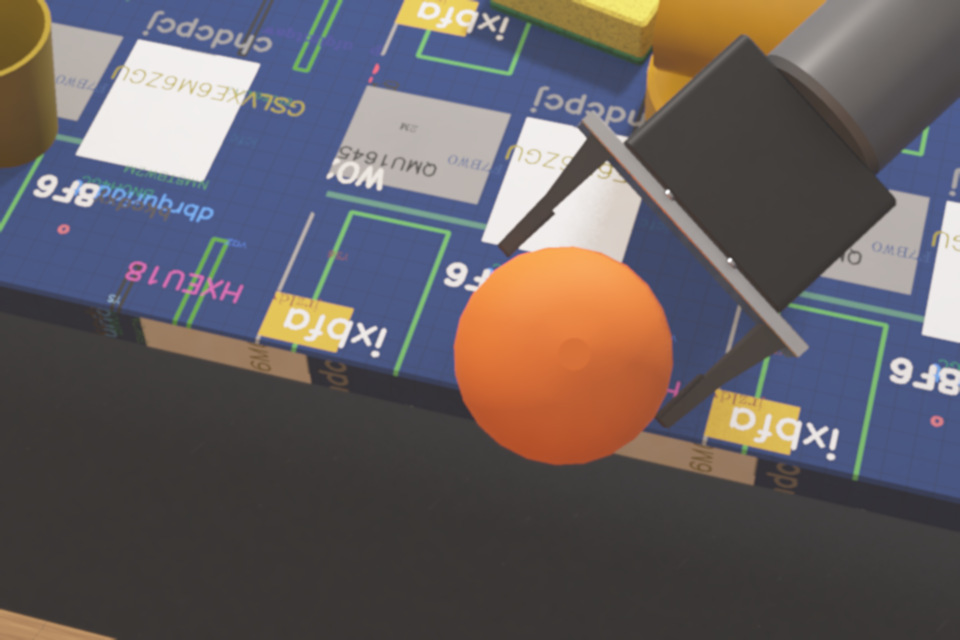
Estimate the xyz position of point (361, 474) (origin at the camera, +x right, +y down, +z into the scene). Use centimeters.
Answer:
(-11.1, 14.5, 182.1)

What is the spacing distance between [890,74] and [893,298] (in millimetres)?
359

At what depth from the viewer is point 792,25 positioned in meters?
1.003

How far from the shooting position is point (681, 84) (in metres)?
1.092

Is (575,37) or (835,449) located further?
(575,37)

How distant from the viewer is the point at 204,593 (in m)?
1.748

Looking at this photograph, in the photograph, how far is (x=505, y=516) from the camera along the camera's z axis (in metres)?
1.791

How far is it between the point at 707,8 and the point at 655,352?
36.9 centimetres

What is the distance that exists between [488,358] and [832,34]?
0.173 metres

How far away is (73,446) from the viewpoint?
184.6 centimetres

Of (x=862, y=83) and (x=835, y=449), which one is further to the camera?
(x=835, y=449)

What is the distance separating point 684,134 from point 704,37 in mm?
321

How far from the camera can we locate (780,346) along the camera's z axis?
717 millimetres

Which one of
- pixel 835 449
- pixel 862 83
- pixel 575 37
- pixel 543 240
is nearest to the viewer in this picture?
pixel 862 83

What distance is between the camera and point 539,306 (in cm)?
68.2

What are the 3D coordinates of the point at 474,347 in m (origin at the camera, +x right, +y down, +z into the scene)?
(-0.002, 0.010, 0.692)

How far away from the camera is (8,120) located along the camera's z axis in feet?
3.520

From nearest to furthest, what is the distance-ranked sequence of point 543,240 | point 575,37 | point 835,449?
point 835,449
point 543,240
point 575,37

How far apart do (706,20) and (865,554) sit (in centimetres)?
86.4

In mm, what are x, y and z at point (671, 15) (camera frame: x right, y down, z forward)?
(100, -160, 1019)

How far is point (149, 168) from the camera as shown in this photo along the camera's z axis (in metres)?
1.108

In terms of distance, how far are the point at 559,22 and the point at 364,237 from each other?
19.0 centimetres
